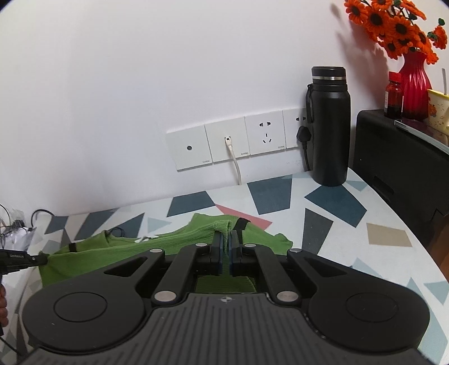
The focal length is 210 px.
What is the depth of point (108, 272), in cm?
6.7
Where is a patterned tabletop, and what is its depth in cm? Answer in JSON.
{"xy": [323, 225], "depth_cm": 32.3}
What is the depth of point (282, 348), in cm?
3.7
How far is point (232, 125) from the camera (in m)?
0.42
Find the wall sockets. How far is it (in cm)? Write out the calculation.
Position in the image: (238, 143)
Edges: (169, 151), (299, 126)
Span in the image = sqrt((299 - 169)^2 + (151 - 126)^2) = 132 px
True span: about 28.9 cm
Distance = focal length * true span / span in the image = 210 * 28.9 / 132 = 46.0 cm
